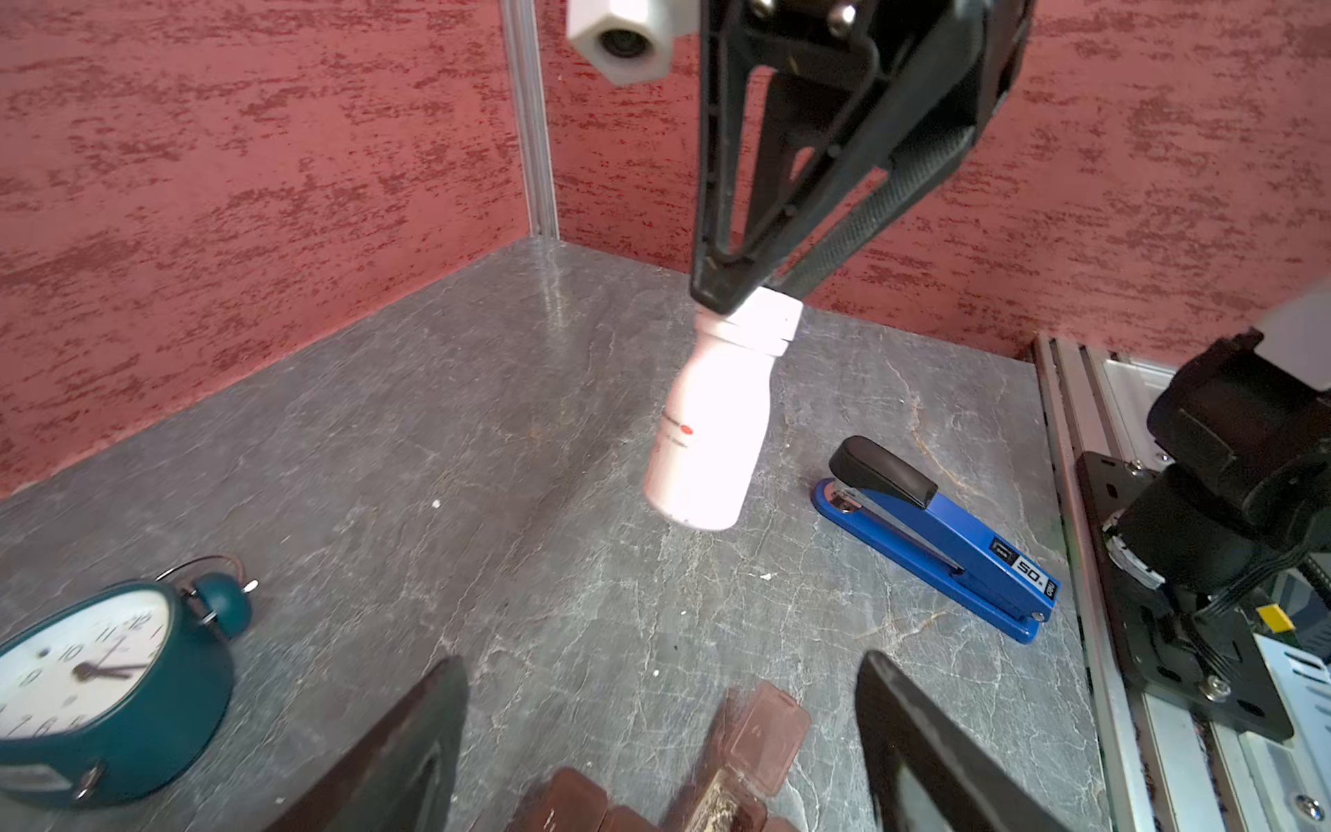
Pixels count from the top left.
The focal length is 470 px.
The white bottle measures 3 centimetres across.
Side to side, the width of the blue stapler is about 5 centimetres.
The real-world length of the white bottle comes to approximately 7 centimetres.
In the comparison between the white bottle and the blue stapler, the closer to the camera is the white bottle.
